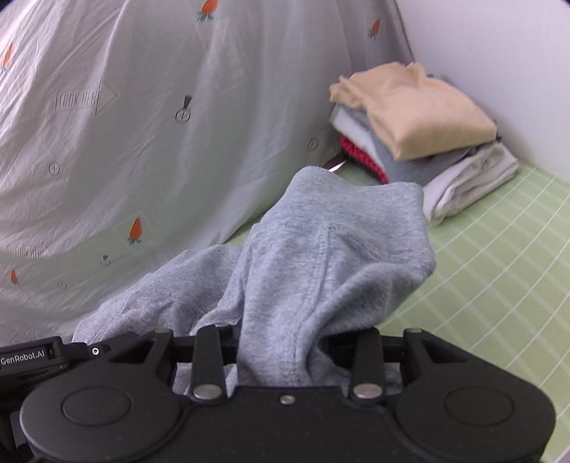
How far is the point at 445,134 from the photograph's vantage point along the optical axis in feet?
0.963

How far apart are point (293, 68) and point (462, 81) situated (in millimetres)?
350

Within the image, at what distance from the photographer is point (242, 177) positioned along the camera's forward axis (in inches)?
21.81

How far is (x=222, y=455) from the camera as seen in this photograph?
0.117 ft

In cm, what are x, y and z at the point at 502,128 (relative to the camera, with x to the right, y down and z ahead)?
(42.5, -21.1, 38.4)

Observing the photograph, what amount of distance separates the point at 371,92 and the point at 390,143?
0.110 m

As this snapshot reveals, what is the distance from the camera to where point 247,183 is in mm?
561

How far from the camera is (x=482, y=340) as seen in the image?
23.0 cm

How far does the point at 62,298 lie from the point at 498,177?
3.500 ft

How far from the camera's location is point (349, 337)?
88mm

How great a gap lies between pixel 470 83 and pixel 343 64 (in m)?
0.267

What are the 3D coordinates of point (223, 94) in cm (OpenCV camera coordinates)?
(-11.2, -24.8, 44.5)

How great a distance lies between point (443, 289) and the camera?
0.994 feet

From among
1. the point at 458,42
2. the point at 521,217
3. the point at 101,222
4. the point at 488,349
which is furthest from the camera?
the point at 101,222

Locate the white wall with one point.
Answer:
[504, 34]

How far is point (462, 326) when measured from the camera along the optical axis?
256 millimetres

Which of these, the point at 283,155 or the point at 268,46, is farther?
the point at 283,155

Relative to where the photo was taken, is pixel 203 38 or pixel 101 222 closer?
pixel 203 38
